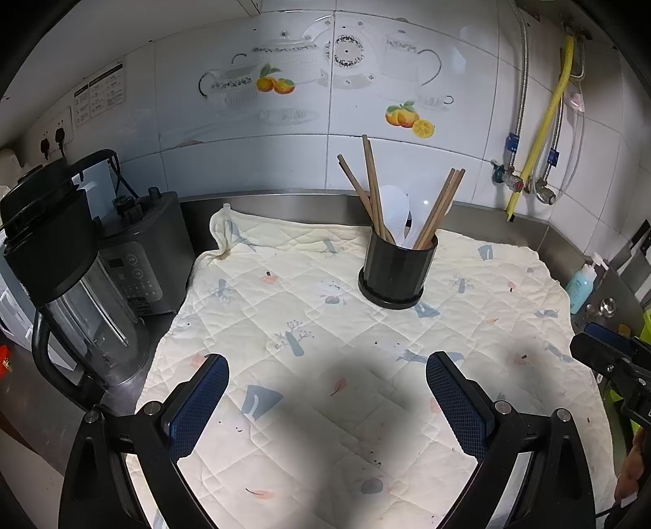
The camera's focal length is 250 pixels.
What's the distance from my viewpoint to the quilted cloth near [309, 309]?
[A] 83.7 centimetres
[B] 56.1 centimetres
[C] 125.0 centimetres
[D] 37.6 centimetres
D
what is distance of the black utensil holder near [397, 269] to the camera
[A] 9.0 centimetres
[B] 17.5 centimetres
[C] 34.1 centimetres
C
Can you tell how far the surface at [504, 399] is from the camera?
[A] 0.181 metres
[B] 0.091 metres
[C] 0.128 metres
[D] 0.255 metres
D
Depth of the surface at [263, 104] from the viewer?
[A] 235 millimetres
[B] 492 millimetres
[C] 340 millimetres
C
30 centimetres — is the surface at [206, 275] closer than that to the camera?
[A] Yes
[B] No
B
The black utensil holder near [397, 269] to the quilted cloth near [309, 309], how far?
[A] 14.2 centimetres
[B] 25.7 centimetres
A
